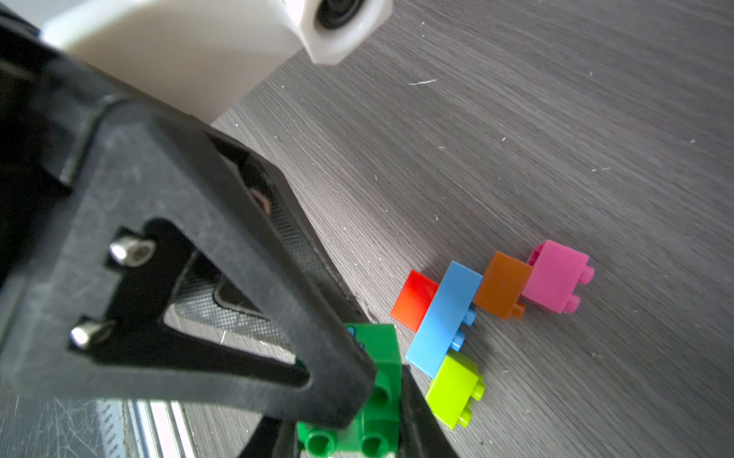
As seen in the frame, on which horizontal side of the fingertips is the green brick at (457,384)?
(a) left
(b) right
b

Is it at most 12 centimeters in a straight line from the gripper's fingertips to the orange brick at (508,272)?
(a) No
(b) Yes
b

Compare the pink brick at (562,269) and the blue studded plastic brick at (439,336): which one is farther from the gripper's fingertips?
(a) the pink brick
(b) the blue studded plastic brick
a

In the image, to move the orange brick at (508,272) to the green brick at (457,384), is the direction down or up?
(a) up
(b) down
b

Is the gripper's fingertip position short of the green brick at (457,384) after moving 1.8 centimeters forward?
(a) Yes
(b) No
a

